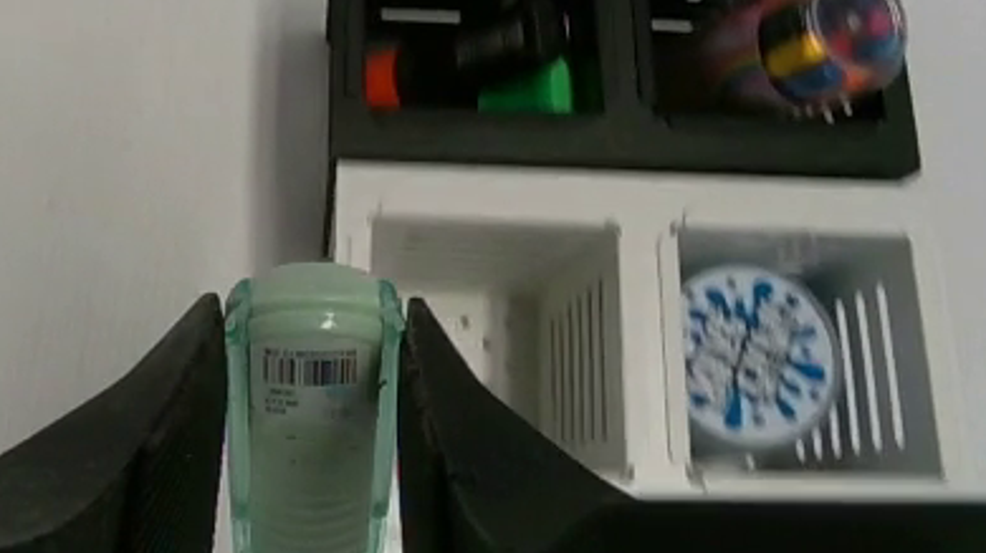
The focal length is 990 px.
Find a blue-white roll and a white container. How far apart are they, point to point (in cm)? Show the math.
Blue-white roll: pixel (769, 349), depth ≈ 32.5 cm
White container: pixel (635, 193), depth ≈ 30.2 cm
Offset across the image ≈ 7.2 cm
Depth offset = 32.5 - 30.2 = 2.3 cm
Distance = sqrt(offset across the image^2 + depth offset^2) = sqrt(7.2^2 + 2.3^2) = 7.6 cm
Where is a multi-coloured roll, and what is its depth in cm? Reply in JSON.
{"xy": [812, 26], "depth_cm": 29.4}
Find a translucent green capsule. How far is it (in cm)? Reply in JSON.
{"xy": [312, 526], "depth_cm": 15.3}
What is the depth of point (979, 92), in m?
0.47
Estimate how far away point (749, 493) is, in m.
0.28
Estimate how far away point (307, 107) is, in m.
0.44
